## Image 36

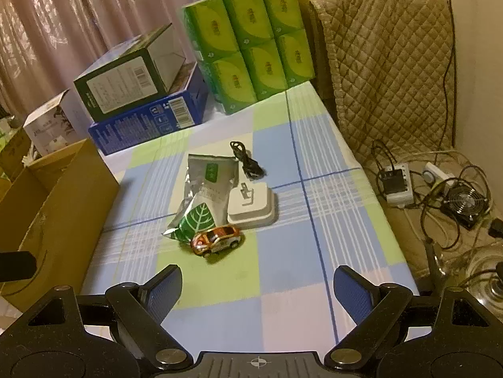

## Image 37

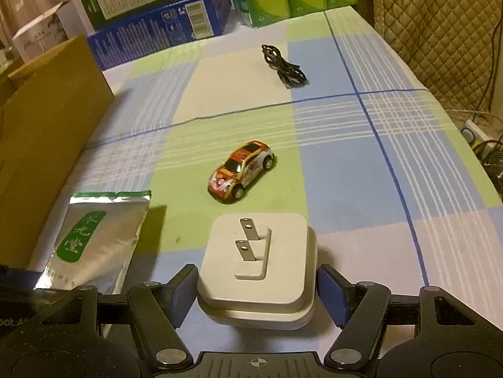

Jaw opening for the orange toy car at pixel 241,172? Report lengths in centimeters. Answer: 3.1
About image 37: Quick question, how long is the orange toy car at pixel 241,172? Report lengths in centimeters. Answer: 6.5
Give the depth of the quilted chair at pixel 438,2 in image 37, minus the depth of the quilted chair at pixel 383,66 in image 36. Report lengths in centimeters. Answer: -19.2
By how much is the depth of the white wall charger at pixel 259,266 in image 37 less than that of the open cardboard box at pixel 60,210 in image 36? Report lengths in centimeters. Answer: 26.0
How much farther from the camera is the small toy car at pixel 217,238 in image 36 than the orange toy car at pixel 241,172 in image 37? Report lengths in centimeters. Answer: 12.6
